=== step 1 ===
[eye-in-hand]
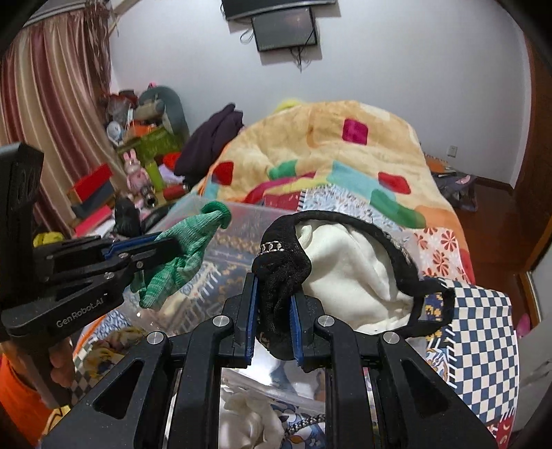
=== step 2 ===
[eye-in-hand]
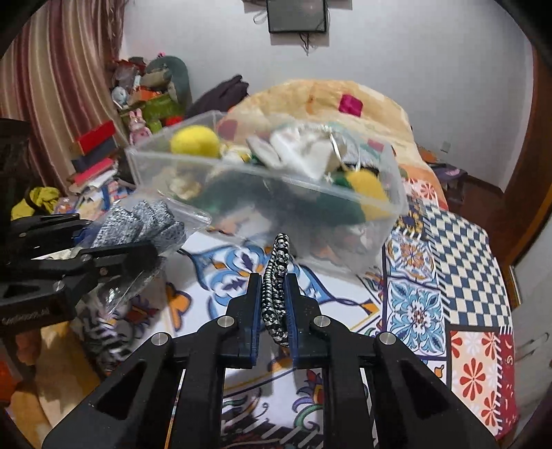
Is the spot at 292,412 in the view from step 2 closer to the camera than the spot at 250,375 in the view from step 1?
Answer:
yes
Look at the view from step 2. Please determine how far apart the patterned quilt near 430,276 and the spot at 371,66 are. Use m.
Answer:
~1.57 m
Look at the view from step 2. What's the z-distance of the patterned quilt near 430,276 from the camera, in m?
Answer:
~0.16 m
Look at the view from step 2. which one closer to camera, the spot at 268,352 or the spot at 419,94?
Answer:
the spot at 268,352
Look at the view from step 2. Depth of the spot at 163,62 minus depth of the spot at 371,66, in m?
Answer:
~0.21 m
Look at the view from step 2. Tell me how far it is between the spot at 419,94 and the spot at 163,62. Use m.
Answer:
~2.07 m
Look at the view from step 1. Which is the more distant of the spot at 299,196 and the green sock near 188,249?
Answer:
the spot at 299,196
